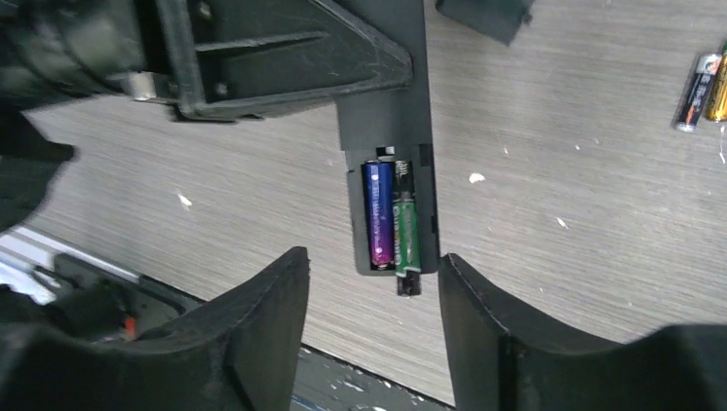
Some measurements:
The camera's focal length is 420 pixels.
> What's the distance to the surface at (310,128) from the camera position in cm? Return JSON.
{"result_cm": 34.4}
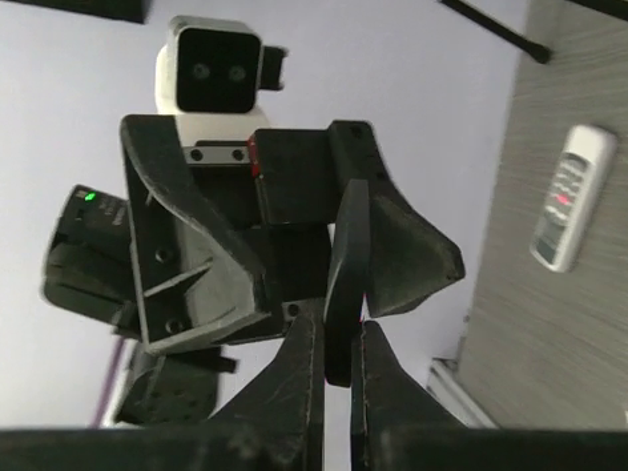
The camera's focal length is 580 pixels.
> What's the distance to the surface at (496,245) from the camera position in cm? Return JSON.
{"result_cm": 67.9}
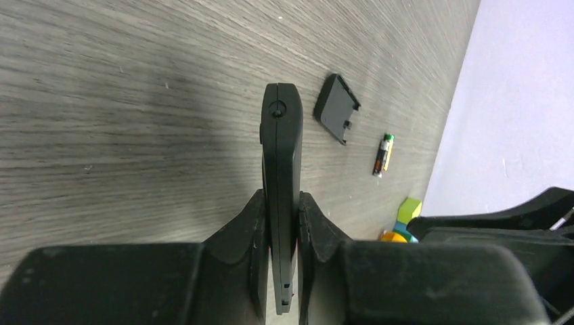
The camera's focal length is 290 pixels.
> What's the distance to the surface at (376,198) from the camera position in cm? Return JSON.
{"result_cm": 38.0}
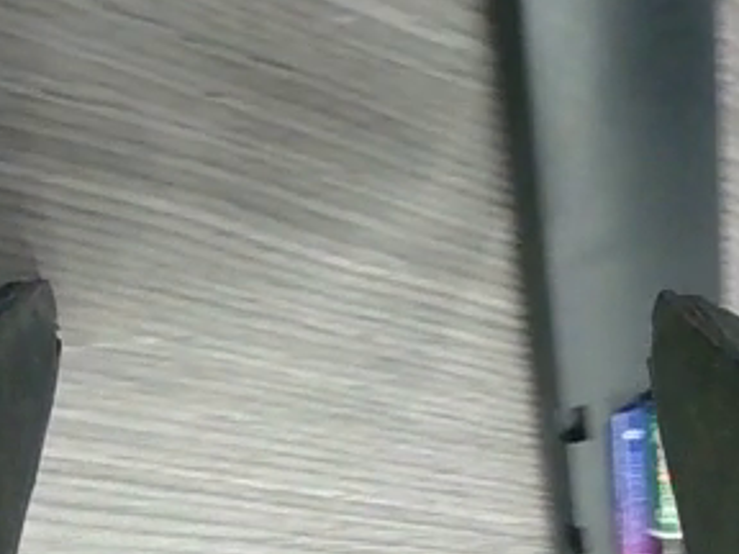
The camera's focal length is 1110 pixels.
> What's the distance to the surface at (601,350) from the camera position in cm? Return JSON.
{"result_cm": 19.3}
